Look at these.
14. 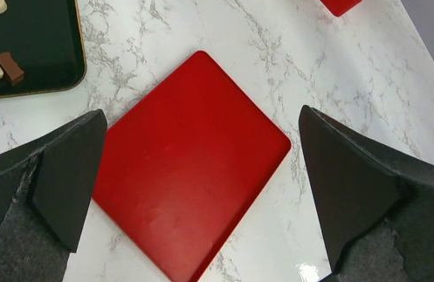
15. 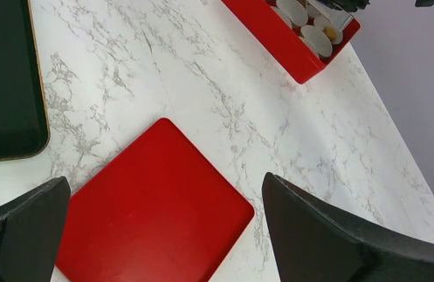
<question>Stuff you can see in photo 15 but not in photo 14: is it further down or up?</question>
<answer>up</answer>
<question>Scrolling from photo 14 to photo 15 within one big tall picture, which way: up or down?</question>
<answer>up</answer>
